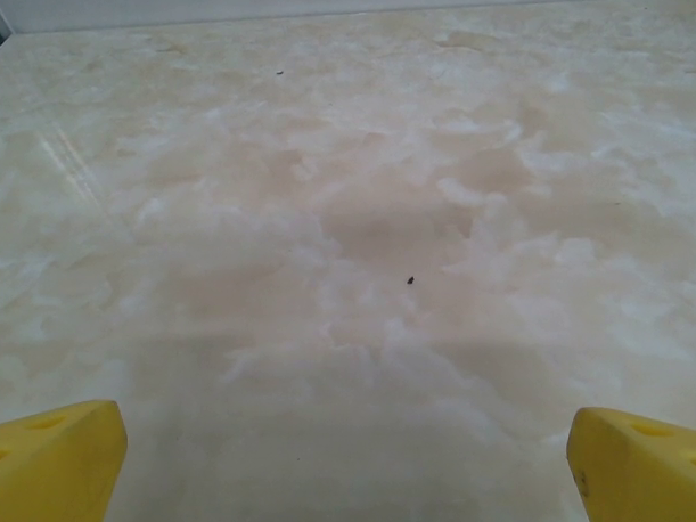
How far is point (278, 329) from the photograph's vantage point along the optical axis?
181 mm

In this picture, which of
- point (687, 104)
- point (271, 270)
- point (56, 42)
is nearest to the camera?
point (271, 270)

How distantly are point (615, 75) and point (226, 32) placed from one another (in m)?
0.282

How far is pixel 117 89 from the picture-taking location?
30.4cm

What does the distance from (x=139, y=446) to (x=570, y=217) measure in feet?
0.675

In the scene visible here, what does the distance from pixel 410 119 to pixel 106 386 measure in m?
0.210

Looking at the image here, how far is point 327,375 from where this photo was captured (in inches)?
6.60

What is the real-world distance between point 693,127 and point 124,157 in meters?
0.323

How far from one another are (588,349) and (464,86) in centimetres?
18.7

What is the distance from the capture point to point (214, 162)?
250mm

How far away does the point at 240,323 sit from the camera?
0.183 metres

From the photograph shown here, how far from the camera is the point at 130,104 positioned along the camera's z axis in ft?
0.958

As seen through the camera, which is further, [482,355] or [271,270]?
[271,270]

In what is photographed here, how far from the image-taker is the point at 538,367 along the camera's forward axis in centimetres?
16.6

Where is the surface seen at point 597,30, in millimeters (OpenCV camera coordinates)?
(182, -168, 326)

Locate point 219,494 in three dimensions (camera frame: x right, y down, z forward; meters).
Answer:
(-0.042, 0.076, 0.143)

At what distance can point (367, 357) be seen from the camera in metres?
0.172

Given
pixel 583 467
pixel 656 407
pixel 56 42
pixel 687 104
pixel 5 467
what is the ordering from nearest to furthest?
pixel 5 467 < pixel 583 467 < pixel 656 407 < pixel 687 104 < pixel 56 42

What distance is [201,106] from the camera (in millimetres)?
286

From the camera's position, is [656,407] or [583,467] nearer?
[583,467]

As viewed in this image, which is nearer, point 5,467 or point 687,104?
point 5,467

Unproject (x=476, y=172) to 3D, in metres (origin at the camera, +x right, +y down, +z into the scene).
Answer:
(0.067, -0.046, 0.235)

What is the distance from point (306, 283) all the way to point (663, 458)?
144 mm
